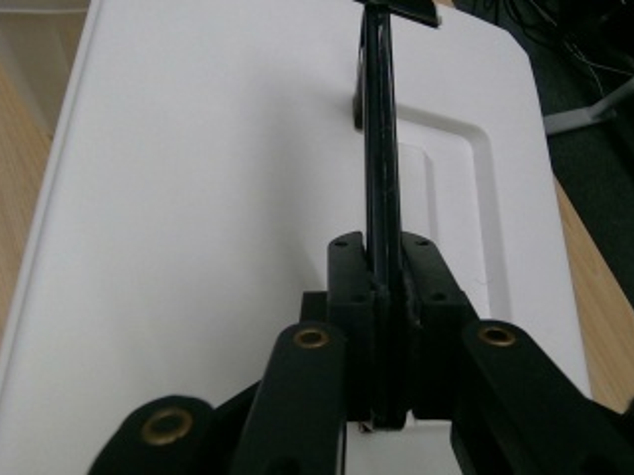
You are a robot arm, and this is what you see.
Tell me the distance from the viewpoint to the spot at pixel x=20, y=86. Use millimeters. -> 240 mm
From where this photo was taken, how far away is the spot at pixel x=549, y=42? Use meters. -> 1.510 m
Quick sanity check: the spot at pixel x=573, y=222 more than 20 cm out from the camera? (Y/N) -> Y
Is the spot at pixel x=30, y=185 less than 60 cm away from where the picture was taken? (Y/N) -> Y
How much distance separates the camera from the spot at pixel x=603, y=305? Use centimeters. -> 38.4 cm
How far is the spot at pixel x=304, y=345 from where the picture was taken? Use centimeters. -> 7.0 cm
